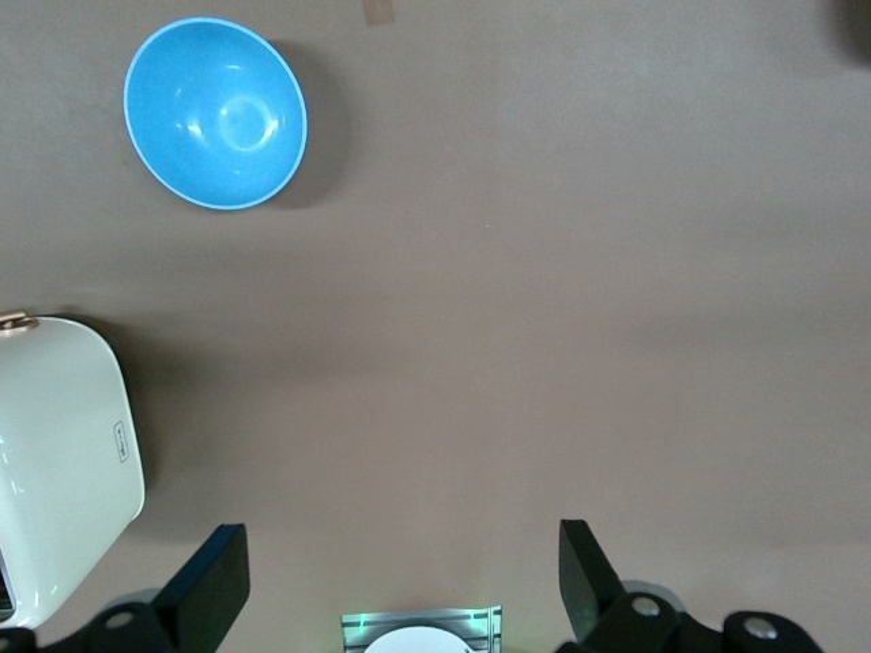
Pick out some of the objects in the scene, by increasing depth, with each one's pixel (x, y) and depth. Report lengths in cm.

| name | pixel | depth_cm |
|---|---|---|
| white toaster | [72, 478] | 43.5 |
| blue bowl | [217, 114] | 43.9 |

